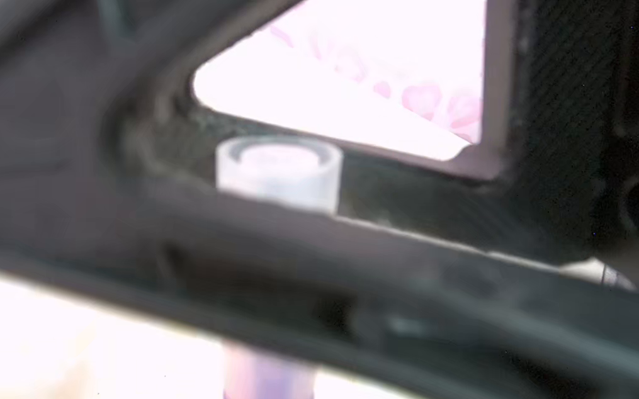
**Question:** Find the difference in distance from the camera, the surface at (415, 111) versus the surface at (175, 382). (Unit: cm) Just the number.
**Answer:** 40.7

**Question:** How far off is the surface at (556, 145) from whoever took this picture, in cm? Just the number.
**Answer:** 6.8

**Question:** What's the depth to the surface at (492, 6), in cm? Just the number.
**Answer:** 6.6

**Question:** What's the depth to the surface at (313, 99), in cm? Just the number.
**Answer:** 61.4

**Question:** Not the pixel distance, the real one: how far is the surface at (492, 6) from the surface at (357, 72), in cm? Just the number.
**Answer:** 68.9

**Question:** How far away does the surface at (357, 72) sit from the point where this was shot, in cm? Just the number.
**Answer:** 73.1

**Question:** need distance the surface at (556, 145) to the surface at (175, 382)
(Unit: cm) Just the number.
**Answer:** 31.0

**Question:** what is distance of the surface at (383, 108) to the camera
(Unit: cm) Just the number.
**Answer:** 63.8

